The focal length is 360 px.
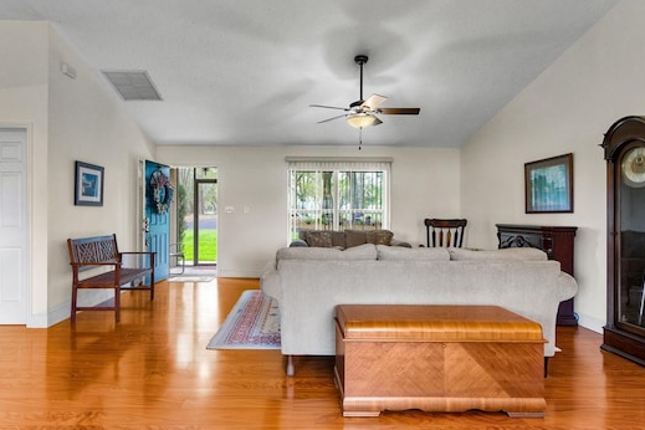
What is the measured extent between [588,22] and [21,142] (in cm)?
578

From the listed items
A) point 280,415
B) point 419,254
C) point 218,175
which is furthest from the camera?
point 218,175

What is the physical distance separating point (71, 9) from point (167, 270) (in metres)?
4.13

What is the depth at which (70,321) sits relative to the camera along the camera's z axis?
3.64 meters

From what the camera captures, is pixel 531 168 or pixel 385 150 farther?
pixel 385 150

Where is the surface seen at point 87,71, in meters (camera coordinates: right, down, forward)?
(-2.73, -1.67, 3.98)

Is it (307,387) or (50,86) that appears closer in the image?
(307,387)

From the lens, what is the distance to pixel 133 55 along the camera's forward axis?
3828 millimetres

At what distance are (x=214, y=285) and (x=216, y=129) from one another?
2498 mm

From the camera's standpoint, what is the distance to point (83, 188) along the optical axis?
3.98 metres

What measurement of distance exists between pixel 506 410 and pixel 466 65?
11.9ft

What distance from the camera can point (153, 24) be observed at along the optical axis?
11.1ft

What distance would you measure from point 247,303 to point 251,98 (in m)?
2.71

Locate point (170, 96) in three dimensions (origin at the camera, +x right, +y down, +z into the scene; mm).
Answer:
(-2039, -1591, 4686)

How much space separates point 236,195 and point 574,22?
16.7ft

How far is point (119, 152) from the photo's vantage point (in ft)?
16.0

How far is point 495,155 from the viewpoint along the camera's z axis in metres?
5.70

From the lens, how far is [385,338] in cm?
205

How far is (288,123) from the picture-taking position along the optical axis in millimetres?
5607

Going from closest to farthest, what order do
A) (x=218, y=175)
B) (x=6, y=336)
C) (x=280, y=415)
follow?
(x=280, y=415)
(x=6, y=336)
(x=218, y=175)

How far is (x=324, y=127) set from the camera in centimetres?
582

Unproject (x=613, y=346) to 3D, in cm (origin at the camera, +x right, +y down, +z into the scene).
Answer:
(240, 109, 322)

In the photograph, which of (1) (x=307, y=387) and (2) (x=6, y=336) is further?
(2) (x=6, y=336)
